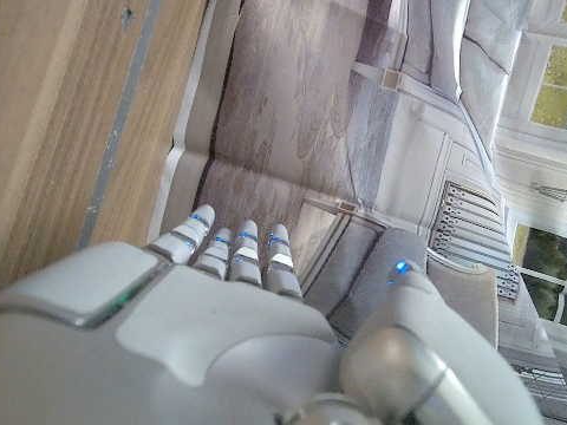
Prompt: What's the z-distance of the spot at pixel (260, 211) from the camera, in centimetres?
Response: 36.5 centimetres

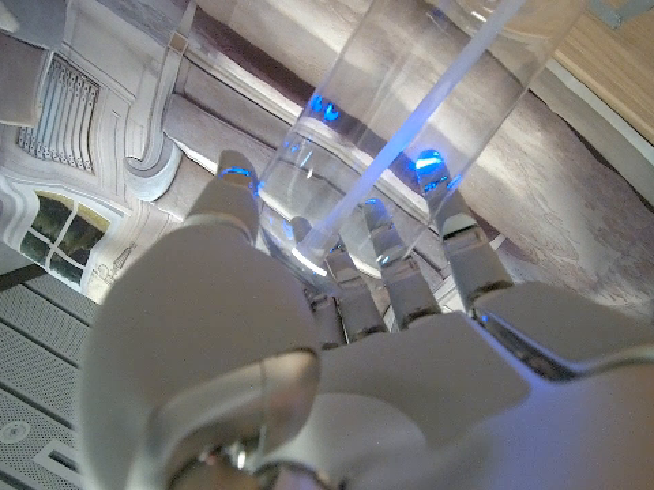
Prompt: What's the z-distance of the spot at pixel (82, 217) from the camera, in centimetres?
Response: 70.4 centimetres

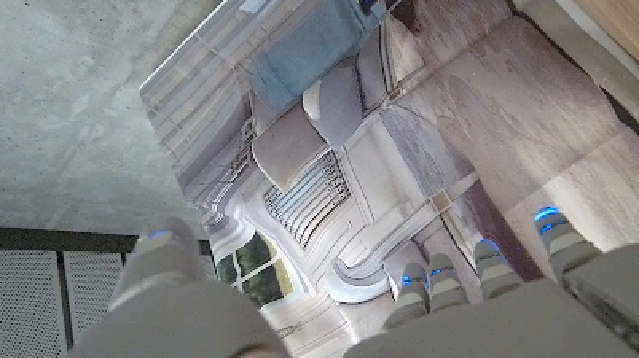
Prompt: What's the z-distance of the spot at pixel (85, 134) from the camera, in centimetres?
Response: 121.9 centimetres

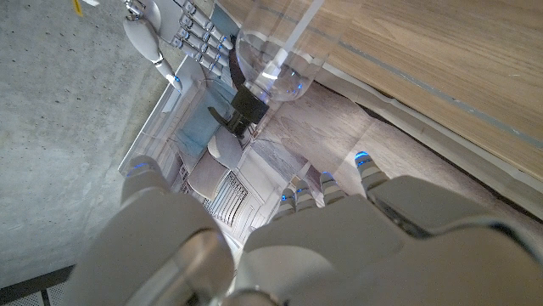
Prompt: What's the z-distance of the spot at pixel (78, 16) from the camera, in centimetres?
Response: 59.0 centimetres

